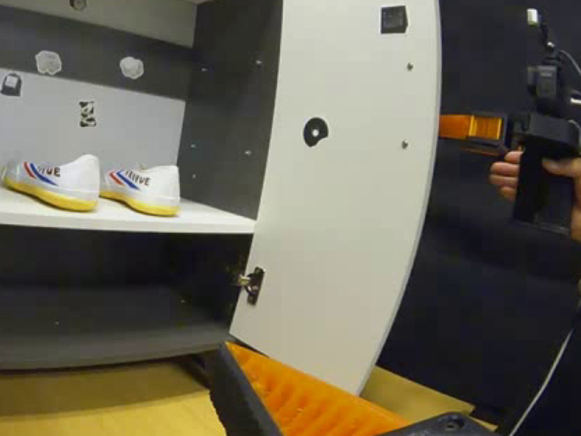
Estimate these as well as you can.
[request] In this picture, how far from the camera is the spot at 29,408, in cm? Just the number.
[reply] 48.6
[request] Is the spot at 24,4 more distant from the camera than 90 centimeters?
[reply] no
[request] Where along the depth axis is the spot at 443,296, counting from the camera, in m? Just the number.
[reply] 1.457
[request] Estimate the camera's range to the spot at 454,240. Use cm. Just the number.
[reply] 147.2
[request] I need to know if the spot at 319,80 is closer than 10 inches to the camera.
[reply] no
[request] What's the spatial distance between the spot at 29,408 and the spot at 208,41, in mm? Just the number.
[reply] 760
